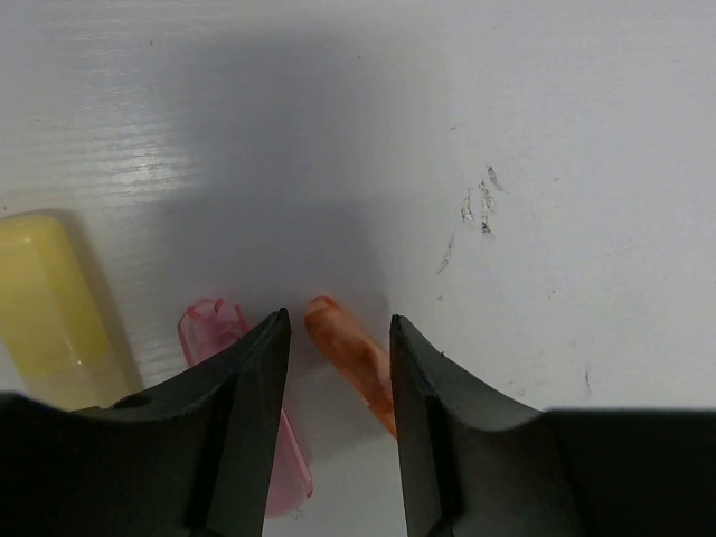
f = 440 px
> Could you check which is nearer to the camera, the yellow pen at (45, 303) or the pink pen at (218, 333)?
the yellow pen
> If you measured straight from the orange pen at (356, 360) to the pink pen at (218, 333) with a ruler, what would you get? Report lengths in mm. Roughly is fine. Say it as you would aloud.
forty-seven millimetres
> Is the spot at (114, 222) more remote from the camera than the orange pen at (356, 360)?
no
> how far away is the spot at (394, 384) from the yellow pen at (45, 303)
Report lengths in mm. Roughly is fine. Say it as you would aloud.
one hundred millimetres
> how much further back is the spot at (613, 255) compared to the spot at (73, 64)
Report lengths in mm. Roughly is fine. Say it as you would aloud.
seventy-three millimetres
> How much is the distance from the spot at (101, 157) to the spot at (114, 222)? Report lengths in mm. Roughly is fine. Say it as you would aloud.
nineteen millimetres
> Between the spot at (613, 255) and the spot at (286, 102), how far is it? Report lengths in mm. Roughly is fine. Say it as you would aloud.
one hundred fifty millimetres
